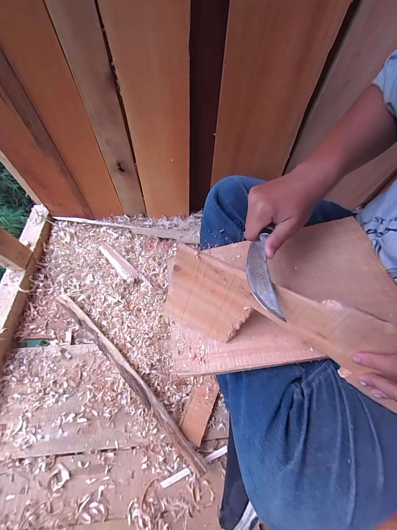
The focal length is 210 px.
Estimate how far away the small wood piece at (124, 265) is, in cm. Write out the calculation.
Endpoints: (99, 242), (150, 287)
Real span ~ 16.7 cm
Span in the image = sqrt((150 - 99)**2 + (287 - 242)**2) = 68 px
Depth = focal length * real span / span in the image = 210 * 16.7 / 68 = 51.6 cm
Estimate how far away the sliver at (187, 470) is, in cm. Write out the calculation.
Endpoints: (161, 486), (227, 448)
Real span ~ 13.0 cm
Span in the image = sqrt((227 - 161)**2 + (486 - 448)**2) = 76 px
Depth = focal length * real span / span in the image = 210 * 13.0 / 76 = 35.9 cm
